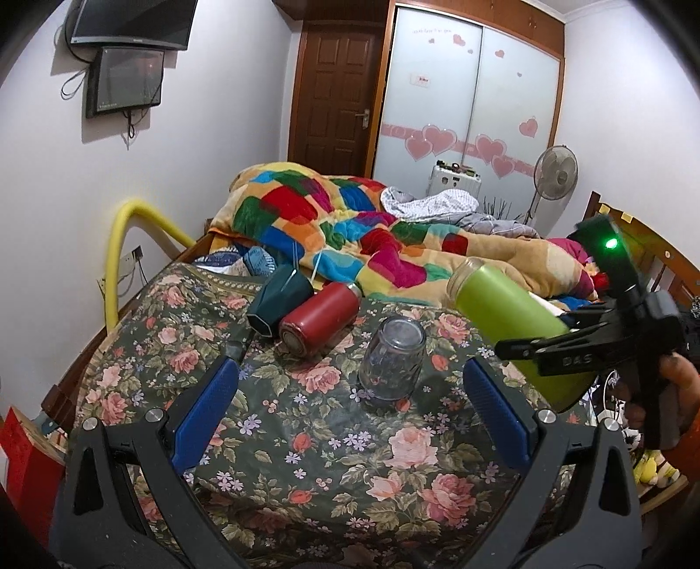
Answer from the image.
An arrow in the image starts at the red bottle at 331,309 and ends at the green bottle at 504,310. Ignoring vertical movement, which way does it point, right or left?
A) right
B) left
A
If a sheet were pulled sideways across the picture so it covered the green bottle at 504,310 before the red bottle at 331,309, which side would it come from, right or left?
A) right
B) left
A
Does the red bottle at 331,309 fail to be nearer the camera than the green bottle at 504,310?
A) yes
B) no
A
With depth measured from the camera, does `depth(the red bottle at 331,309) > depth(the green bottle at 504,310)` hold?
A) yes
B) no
A
